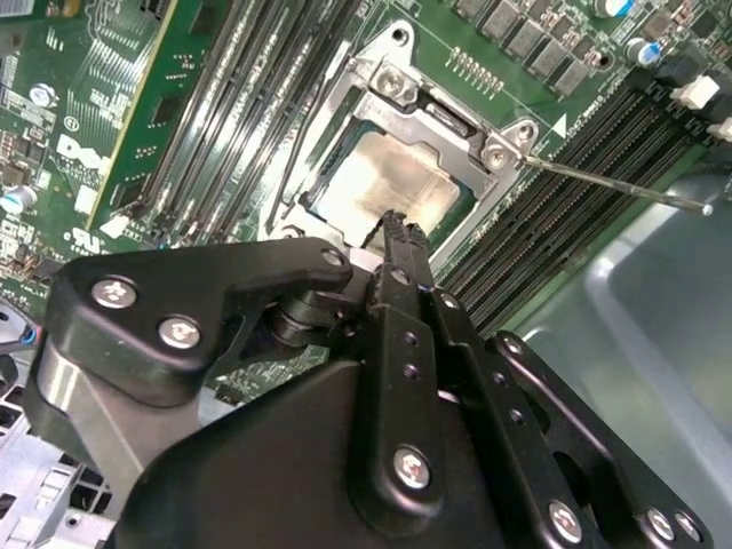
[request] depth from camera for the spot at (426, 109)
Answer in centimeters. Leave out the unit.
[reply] 15.5
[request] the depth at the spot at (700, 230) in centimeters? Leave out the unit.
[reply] 16.2
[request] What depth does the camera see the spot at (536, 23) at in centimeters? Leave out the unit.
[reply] 14.1
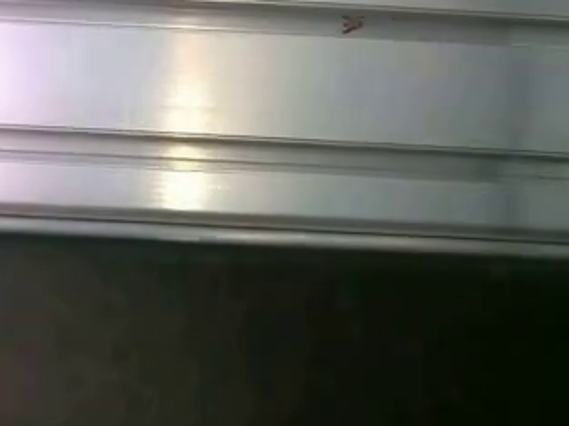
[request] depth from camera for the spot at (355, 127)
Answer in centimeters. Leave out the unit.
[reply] 21.0
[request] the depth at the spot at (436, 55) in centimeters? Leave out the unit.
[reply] 20.9
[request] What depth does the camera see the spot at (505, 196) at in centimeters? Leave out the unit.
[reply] 20.0
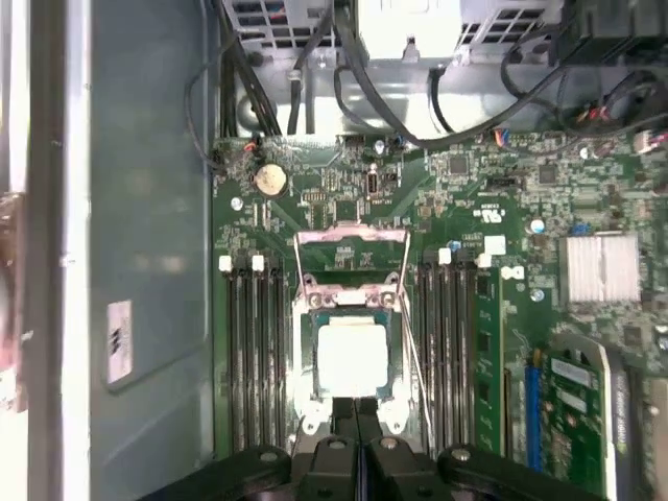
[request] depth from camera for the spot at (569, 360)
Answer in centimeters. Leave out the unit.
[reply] 22.2
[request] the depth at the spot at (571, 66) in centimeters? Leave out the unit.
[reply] 22.6
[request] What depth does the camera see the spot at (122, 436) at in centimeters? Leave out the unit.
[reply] 16.3
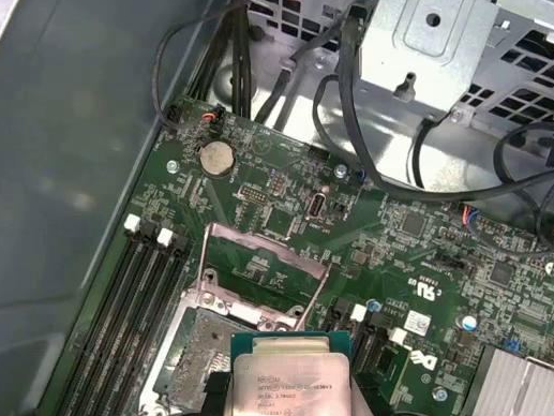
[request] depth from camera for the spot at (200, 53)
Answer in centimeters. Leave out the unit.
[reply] 27.9
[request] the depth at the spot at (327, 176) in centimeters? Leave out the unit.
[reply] 25.7
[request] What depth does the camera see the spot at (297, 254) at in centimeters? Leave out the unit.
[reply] 25.0
